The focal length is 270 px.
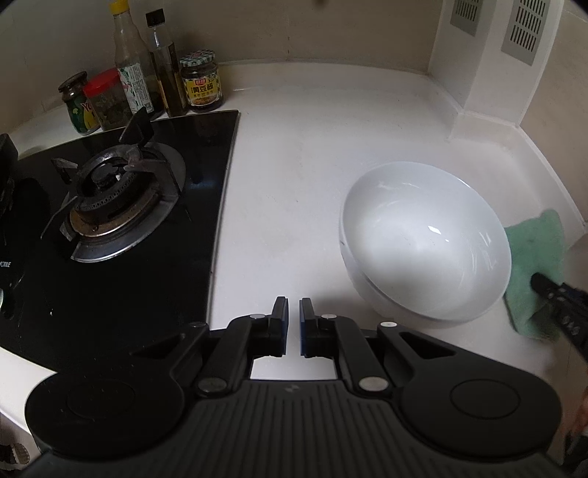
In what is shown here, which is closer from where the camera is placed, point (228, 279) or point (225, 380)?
point (225, 380)

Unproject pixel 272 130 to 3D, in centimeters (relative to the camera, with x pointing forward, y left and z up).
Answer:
(39.4, 4.1, 17.6)

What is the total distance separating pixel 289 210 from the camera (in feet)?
1.026

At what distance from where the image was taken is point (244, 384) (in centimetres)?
6.1

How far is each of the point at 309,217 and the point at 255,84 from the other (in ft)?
1.128

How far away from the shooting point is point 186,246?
10.98 inches

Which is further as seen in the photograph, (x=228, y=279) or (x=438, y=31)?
(x=438, y=31)

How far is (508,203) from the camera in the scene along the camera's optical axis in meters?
0.340

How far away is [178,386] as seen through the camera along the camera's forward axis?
56 millimetres

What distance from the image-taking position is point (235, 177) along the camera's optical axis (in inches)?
13.34

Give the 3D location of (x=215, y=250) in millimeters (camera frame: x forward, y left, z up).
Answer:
(282, 88, -5)

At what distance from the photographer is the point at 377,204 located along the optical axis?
0.906 ft

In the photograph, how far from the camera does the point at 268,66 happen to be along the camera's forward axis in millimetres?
458

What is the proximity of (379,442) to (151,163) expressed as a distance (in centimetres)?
30.6

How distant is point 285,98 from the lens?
450mm

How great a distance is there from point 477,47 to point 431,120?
0.604 feet

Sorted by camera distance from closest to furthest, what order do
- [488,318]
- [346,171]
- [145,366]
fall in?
1. [145,366]
2. [488,318]
3. [346,171]

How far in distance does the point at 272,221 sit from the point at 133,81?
13.78 inches

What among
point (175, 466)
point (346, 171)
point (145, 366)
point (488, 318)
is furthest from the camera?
point (346, 171)

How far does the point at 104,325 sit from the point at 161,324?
2.77 inches

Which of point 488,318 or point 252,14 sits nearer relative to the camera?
point 488,318

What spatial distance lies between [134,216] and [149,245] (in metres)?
0.042

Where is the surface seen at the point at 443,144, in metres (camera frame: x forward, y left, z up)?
(0.402, -0.249, 0.173)
